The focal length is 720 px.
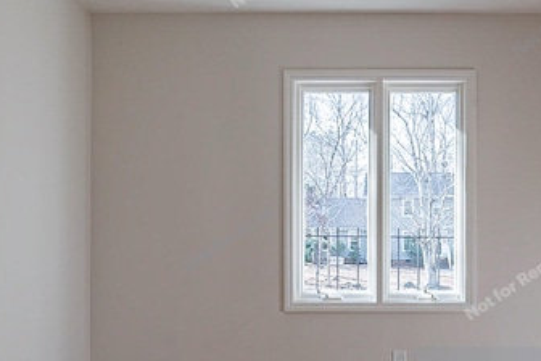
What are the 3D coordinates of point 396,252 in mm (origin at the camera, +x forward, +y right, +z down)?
(4571, 811, 459)

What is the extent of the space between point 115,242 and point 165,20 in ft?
4.70

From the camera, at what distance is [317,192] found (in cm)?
467

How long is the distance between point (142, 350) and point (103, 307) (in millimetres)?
367

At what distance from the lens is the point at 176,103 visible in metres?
4.71

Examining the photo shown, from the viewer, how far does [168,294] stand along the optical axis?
182 inches

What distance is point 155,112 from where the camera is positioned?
4.73 m

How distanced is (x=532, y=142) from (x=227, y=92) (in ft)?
6.36

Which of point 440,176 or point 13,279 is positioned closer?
point 13,279

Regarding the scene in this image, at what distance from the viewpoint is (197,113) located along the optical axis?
4.69 metres

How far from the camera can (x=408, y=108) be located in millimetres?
4629

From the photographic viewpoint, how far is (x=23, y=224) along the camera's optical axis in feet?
12.9

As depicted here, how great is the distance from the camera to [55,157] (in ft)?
14.2

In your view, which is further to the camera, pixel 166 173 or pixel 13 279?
pixel 166 173

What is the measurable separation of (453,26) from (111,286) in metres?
2.70

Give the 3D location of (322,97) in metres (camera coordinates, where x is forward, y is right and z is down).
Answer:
(4.72, 0.34, -0.53)

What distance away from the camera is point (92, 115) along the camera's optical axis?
4.79 metres

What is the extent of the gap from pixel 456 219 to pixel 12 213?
101 inches

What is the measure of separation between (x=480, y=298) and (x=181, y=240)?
192cm

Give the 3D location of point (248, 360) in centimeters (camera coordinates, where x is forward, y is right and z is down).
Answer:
(452, -14, 113)
